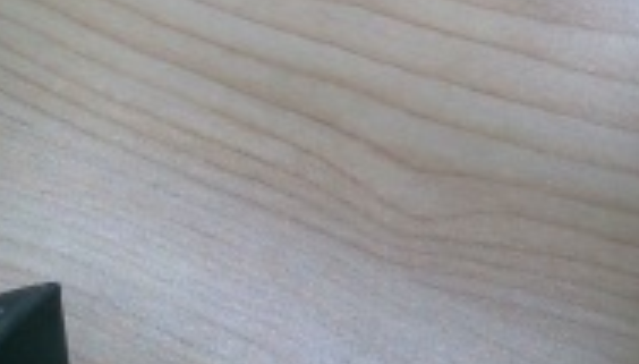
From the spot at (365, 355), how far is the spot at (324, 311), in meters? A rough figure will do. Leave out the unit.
0.01
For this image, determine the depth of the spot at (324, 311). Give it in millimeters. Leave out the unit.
106
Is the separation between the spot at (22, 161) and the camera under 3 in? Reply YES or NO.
NO
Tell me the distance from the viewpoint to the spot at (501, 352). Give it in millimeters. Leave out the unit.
101
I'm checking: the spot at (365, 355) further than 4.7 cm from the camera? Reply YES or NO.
YES
